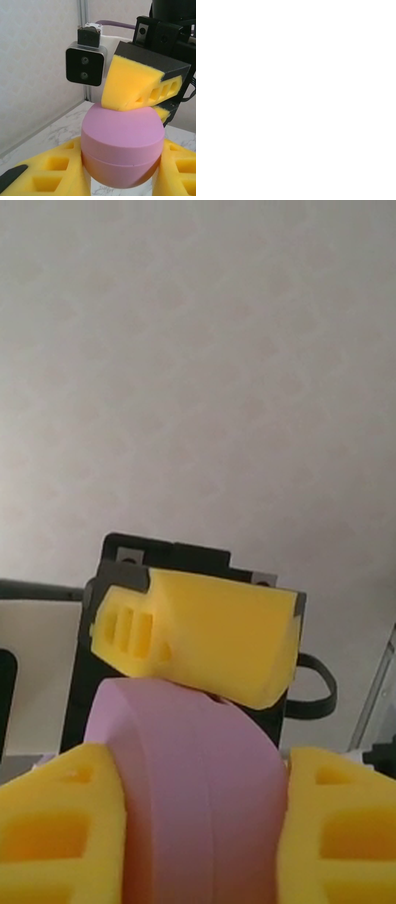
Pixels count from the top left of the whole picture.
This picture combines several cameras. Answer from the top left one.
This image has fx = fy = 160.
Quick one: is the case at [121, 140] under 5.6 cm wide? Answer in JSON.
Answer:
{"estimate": true}
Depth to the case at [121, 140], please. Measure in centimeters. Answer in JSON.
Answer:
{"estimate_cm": 6.2}
